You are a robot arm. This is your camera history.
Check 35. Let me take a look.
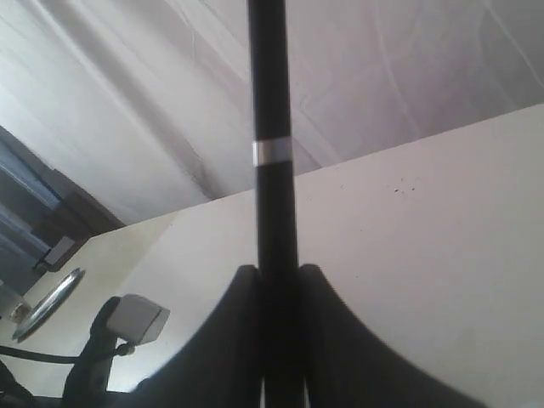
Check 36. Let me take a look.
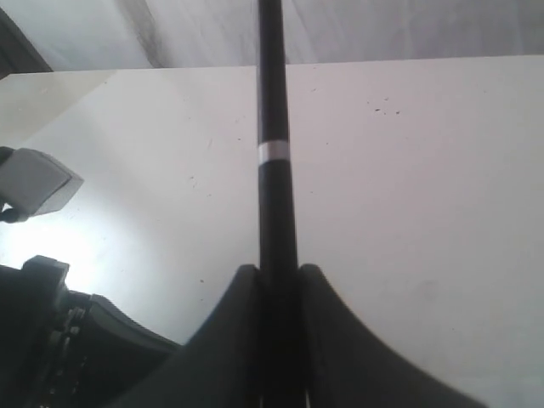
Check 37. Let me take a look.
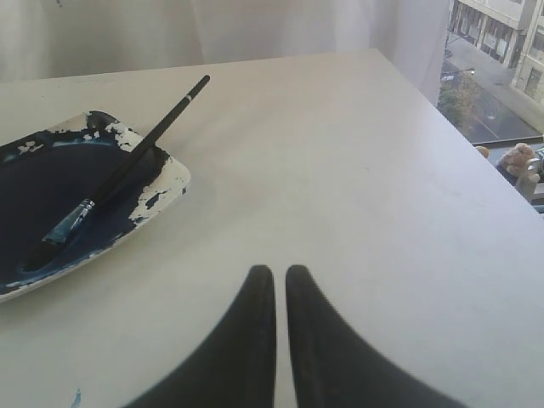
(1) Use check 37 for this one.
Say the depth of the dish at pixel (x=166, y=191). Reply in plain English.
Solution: The photo places the dish at pixel (x=166, y=191) at a depth of 384 mm.
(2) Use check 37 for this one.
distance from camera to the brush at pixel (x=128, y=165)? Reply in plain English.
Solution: Seen from the camera, the brush at pixel (x=128, y=165) lies at a depth of 417 mm.
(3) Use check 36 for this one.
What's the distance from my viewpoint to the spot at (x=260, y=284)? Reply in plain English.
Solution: From where the picture was taken, the spot at (x=260, y=284) is about 107 mm away.
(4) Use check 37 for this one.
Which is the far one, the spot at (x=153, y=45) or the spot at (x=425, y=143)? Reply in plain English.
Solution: Between the spot at (x=153, y=45) and the spot at (x=425, y=143), the one lying at greater depth is the spot at (x=153, y=45).
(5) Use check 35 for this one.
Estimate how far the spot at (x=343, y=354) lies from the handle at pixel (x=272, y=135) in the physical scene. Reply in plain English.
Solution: Measured point to point, the handle at pixel (x=272, y=135) and the spot at (x=343, y=354) are 52 mm apart.
